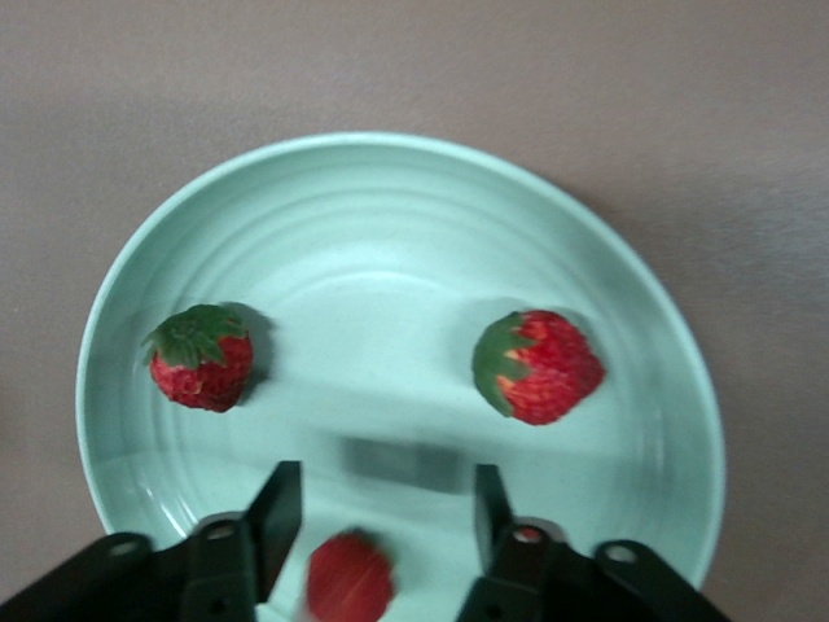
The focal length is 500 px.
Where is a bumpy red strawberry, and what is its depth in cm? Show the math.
Position in the image: (350, 588)
Edge pixels: (307, 575), (391, 575)
Size in the image = 391 - 307 = 84 px
Real size ≈ 2.9 cm
Depth = focal length × real size / size in the image = 500 × 2.9 / 84 = 17.3 cm
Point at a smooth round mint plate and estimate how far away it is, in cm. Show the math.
Position in the image: (367, 253)
Edge pixels: (77, 390), (702, 363)
Size in the image = √((702 - 77)² + (390 - 363)²) = 626 px
Real size ≈ 18.6 cm
Depth = focal length × real size / size in the image = 500 × 18.6 / 626 = 14.9 cm
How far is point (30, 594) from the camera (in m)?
0.092
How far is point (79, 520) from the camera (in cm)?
21.1
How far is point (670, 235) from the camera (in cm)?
14.5
